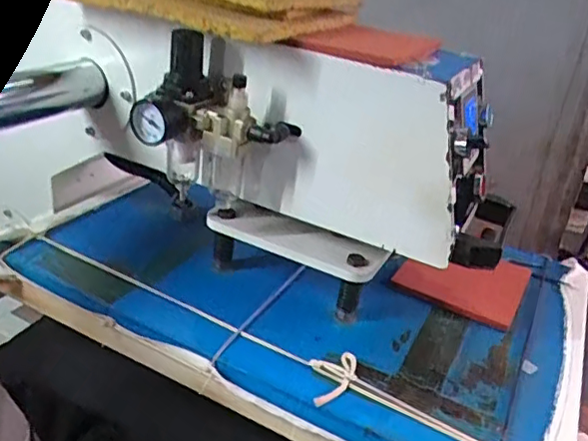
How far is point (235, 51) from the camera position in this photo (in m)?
0.530

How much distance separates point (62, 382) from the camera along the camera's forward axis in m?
0.646

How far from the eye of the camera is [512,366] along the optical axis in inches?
21.51

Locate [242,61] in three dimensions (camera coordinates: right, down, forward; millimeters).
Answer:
(-48, -148, 529)

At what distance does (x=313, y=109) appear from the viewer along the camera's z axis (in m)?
0.512

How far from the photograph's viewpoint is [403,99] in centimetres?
45.7

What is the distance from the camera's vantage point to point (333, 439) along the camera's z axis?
1.539ft

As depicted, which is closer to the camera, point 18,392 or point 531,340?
point 531,340

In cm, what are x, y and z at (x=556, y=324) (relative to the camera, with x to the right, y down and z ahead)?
(28.4, 11.3, 61.6)

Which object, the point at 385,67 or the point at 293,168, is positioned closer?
the point at 385,67

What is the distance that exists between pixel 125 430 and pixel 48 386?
107mm

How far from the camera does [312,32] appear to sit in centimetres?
53.9

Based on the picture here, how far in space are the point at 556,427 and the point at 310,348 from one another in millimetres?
220

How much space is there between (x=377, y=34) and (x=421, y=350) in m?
0.326

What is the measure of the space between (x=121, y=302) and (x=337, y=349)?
218 millimetres

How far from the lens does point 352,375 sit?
19.74 inches

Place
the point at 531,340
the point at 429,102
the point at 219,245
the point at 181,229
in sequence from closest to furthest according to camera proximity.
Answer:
the point at 429,102, the point at 531,340, the point at 219,245, the point at 181,229

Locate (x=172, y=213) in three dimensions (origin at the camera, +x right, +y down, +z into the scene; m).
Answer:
(-0.157, -0.010, 0.738)

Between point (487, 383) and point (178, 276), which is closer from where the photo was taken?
point (487, 383)

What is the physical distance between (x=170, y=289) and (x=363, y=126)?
12.27 inches

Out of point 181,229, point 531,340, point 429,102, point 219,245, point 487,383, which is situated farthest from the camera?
point 181,229

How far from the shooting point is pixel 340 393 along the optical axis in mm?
488

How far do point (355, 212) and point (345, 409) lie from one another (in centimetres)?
17.6
